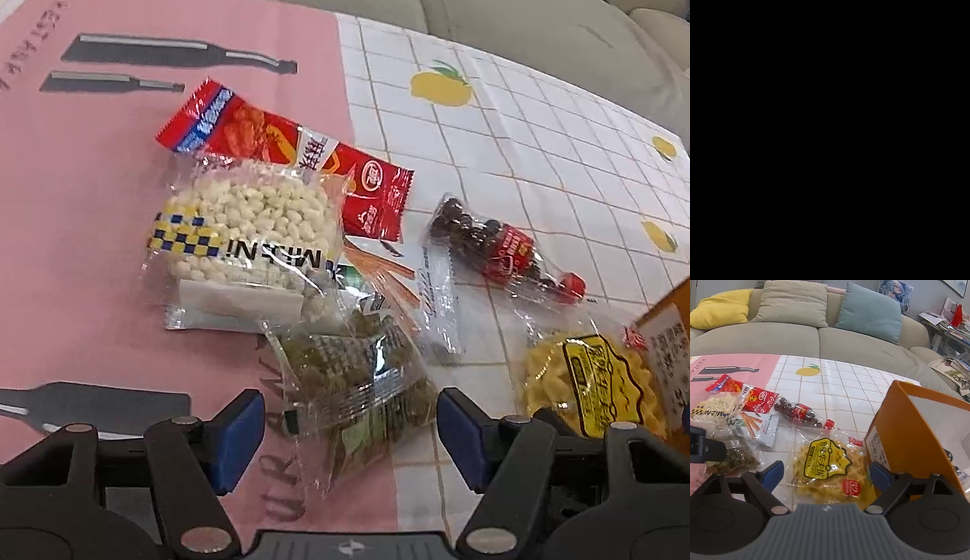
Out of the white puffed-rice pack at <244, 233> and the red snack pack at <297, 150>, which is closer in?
The white puffed-rice pack

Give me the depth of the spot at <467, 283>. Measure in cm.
About 26.2 cm

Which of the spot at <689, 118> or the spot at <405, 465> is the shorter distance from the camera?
The spot at <405, 465>

